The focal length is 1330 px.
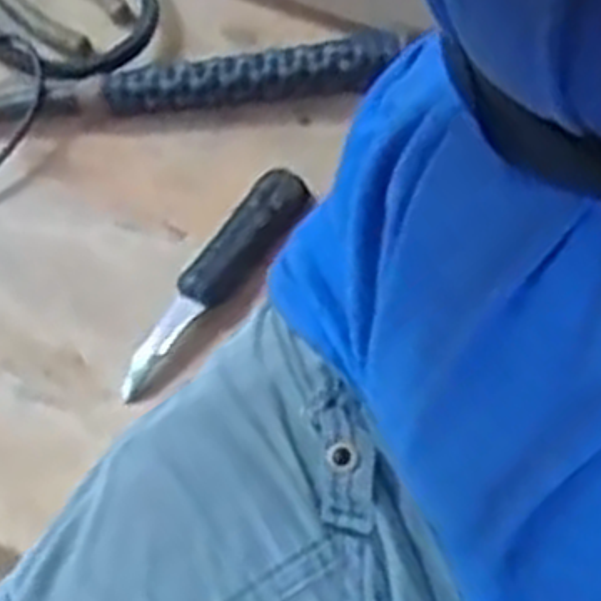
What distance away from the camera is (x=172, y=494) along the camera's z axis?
47.4 centimetres

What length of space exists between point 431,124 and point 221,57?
1.145 ft

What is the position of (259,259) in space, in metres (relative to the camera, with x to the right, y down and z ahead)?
(-0.021, -0.021, 0.678)

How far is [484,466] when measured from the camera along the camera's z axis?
38.1 cm

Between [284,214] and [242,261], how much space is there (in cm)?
3.5

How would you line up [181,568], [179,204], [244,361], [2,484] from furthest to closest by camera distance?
[179,204], [2,484], [244,361], [181,568]

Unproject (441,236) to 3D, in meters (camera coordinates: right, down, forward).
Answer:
(0.040, -0.018, 0.380)

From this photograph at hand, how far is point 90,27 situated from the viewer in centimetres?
77.7

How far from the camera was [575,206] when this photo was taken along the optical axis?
0.330 metres

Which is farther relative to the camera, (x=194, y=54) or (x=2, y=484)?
(x=194, y=54)

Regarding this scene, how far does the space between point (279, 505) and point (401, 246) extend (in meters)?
0.112

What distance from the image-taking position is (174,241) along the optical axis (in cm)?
69.2

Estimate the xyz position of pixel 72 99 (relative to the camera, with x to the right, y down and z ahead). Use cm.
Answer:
(-12.4, -10.9, 71.8)

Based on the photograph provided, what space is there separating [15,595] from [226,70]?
0.347m

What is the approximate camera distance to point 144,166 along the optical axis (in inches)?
28.06

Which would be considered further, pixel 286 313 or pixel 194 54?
pixel 194 54

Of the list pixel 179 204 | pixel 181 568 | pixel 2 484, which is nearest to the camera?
pixel 181 568

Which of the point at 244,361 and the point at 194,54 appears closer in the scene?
the point at 244,361

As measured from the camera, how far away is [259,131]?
2.377ft

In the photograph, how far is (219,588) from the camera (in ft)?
1.484

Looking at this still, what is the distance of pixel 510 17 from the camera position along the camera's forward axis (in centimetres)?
29.2

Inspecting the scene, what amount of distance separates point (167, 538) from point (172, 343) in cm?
20.5

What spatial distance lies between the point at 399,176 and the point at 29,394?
309 millimetres
